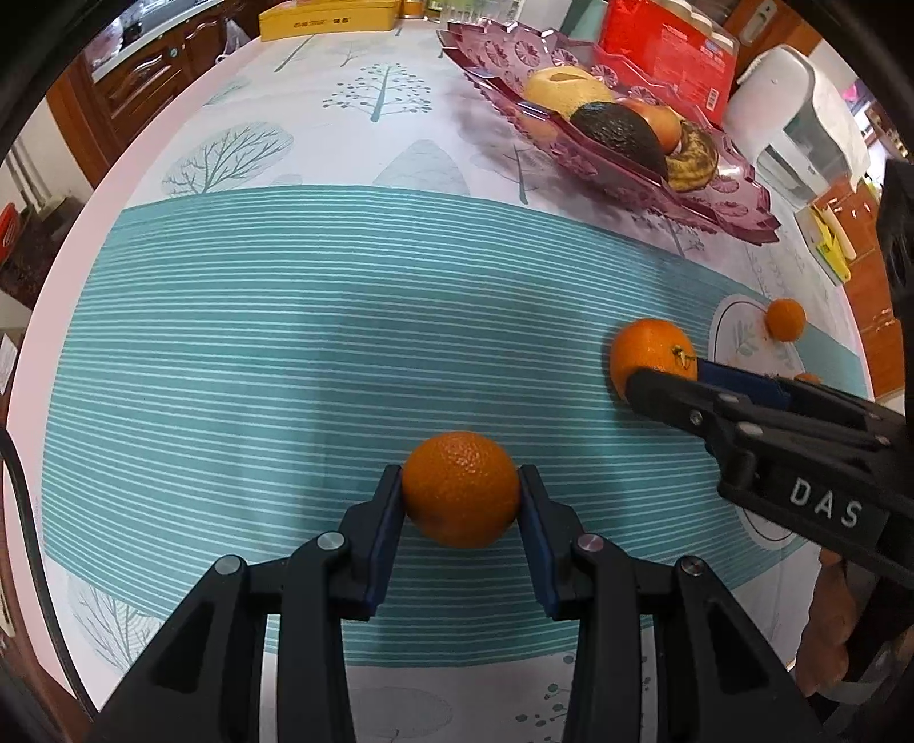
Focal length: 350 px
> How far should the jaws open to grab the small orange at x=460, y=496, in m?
0.037
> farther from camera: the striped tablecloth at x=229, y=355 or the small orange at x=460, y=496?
striped tablecloth
